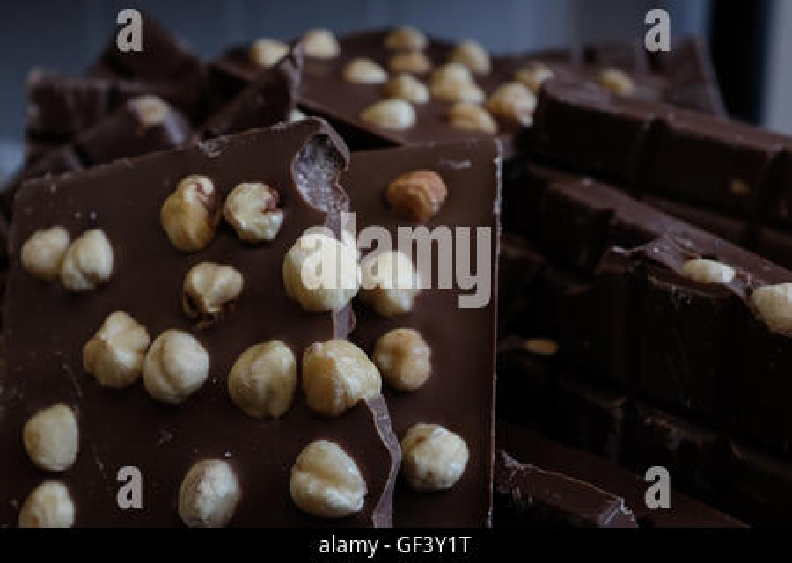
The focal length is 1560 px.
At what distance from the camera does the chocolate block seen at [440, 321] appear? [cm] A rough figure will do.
29 cm
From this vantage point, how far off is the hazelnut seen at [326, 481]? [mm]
270 mm
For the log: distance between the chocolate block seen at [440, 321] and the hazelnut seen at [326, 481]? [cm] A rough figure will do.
4 cm
